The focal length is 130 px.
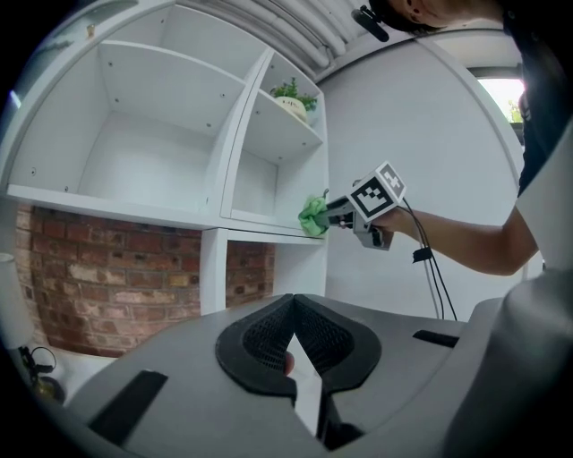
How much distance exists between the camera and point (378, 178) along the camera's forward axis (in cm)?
17.7

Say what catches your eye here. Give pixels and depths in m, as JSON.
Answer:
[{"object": "shelf", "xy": [259, 220], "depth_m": 0.235}]

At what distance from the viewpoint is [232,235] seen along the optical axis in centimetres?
20.3

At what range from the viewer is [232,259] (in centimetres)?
49.1

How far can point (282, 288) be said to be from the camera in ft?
1.564

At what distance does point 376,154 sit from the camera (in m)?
0.602

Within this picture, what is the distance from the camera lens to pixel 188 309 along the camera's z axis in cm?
36.2

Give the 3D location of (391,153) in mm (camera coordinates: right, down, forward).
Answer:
(526, -384, 548)

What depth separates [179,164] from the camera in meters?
0.320

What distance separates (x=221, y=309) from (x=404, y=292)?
695mm

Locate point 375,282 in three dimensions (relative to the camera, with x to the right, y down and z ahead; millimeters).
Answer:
(409, 259, 556)

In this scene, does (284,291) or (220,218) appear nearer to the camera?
(220,218)

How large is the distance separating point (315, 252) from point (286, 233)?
0.148 meters

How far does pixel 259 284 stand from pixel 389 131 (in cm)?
103.5

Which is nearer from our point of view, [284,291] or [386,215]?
[386,215]

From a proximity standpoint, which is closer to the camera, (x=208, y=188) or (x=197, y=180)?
(x=208, y=188)

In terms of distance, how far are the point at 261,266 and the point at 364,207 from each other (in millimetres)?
487

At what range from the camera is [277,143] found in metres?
0.425
